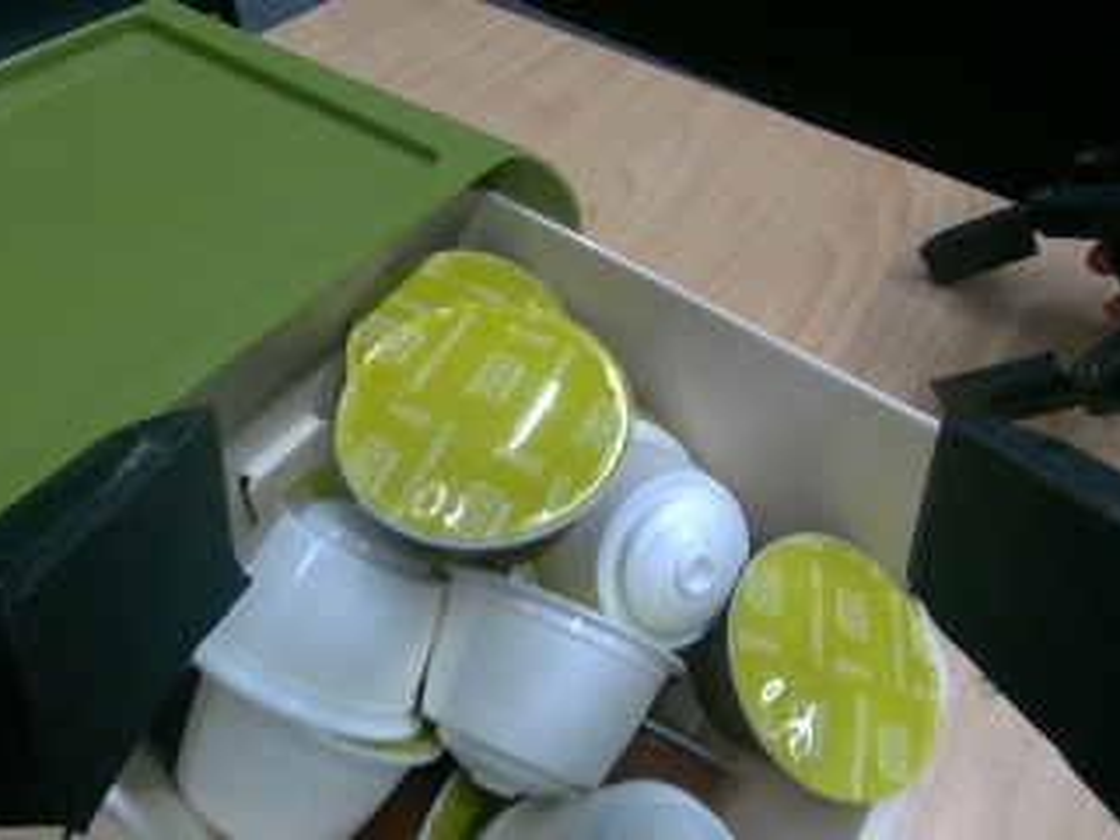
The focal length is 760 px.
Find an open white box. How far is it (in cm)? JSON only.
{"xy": [810, 411], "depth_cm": 15.5}
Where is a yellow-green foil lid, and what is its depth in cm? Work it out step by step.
Location: (488, 425)
Edge pixels: (337, 427), (628, 427)
Apparent size = 628 − 337 = 291 px
Actual size ≈ 5.1 cm
Depth = focal length × actual size ÷ apparent size = 760 × 5.1 ÷ 291 = 13.3 cm
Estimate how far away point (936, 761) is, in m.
0.212
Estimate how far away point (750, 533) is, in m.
0.187
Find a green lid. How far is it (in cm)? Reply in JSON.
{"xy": [57, 278], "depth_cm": 14.1}
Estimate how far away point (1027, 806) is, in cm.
20.6
